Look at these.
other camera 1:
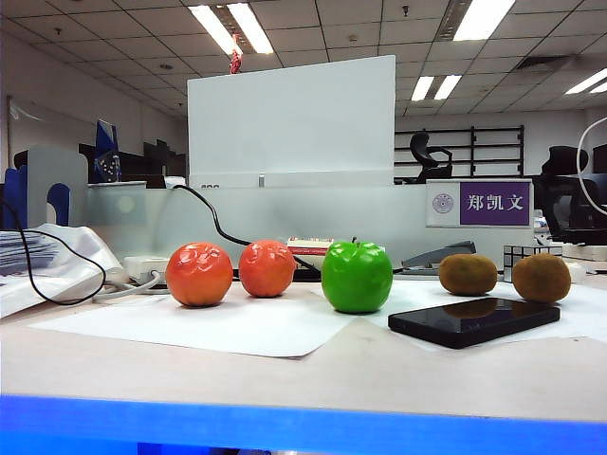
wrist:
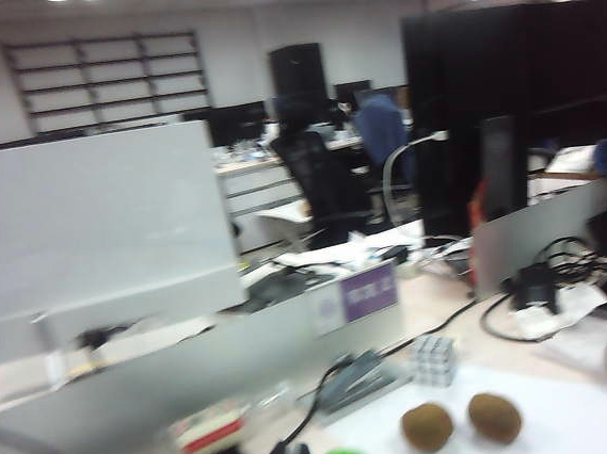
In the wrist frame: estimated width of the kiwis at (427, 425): 2.5 inches
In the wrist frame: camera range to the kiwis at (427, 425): 24.0 inches
